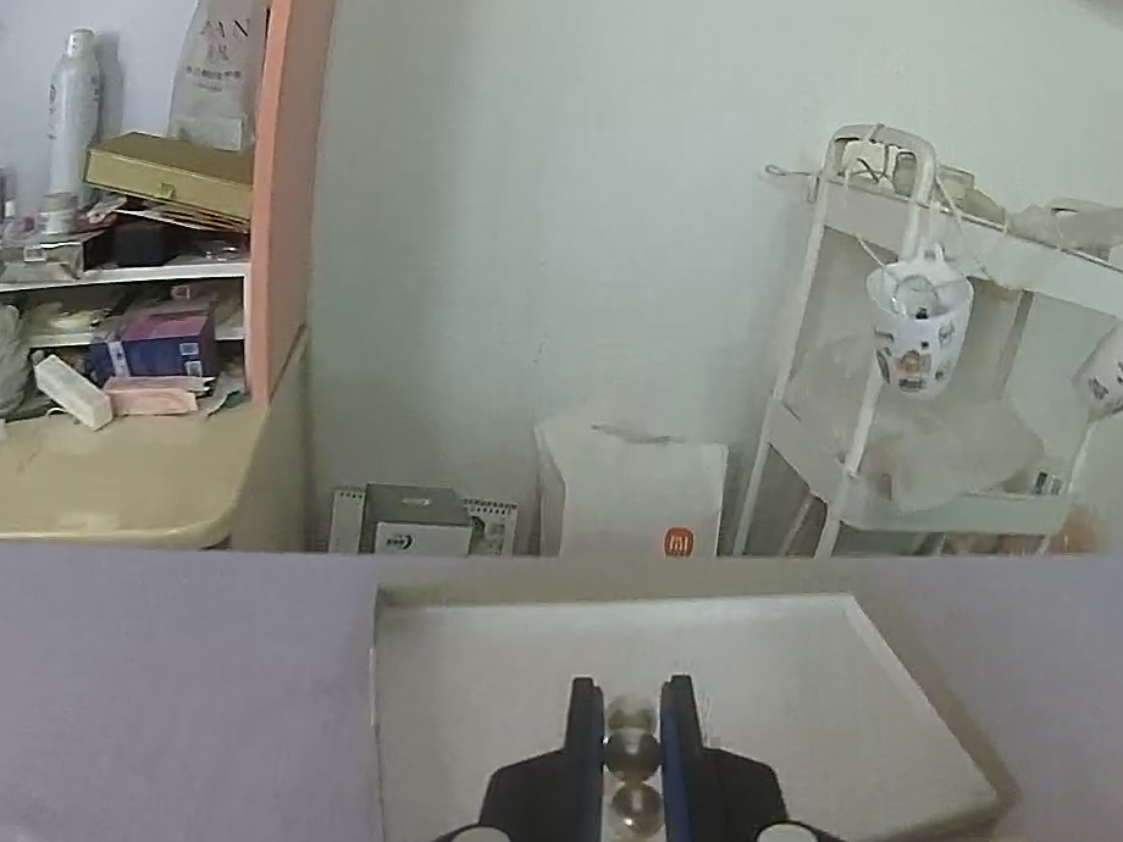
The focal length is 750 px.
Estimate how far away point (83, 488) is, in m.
0.45
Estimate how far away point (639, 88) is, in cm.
75.6
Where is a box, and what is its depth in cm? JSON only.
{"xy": [400, 518], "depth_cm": 66.8}
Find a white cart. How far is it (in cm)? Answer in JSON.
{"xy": [902, 203], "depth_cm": 65.7}
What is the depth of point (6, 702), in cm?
27.2
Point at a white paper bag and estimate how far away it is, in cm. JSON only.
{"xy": [217, 82], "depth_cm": 57.5}
